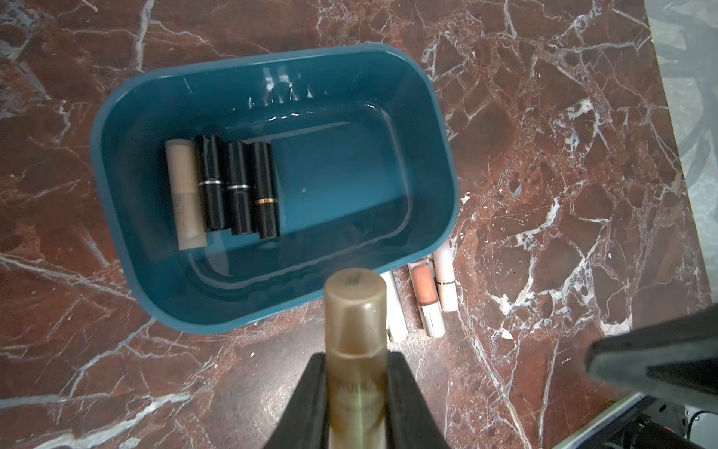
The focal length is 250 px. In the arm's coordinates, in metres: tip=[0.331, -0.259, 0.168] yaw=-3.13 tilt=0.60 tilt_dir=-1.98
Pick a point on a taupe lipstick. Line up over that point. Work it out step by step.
Taupe lipstick: at (355, 311)
Spot straight below the gripper: (357, 365)
Offset right in the image: about -0.008 m
Offset up in the image: about 0.025 m
Image right, in the arm's axes = (cos(yaw), sin(yaw)) = (cos(-3.13), sin(-3.13)) = (-1.000, -0.012)
Image up, in the arm's axes = (-sin(yaw), cos(yaw)) = (0.012, -1.000)
Move = offset right * image right + offset up * image up = -0.008 * (-1.000, -0.012) + 0.025 * (0.012, -1.000) = (0.008, -0.025) m
New position = tip + move = (0.331, -0.259) + (0.008, -0.025) = (0.339, -0.284) m
Distance to move = sqrt(0.008^2 + (-0.025)^2) = 0.026 m
Already lined up (within 0.02 m)? 0.026 >= 0.02, so no
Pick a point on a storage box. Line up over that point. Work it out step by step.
Storage box: at (101, 163)
Spot straight below the gripper: (357, 365)
Offset right in the image: about -0.137 m
Offset up in the image: about 0.091 m
Image right, in the arm's axes = (cos(yaw), sin(yaw)) = (cos(-3.13), sin(-3.13)) = (-1.000, -0.012)
Image up, in the arm's axes = (-sin(yaw), cos(yaw)) = (0.012, -1.000)
Move = offset right * image right + offset up * image up = -0.137 * (-1.000, -0.012) + 0.091 * (0.012, -1.000) = (0.138, -0.089) m
New position = tip + move = (0.331, -0.259) + (0.138, -0.089) = (0.469, -0.348) m
Distance to move = sqrt(0.138^2 + (-0.089)^2) = 0.164 m
Already lined up (within 0.02 m)? 0.164 >= 0.02, so no
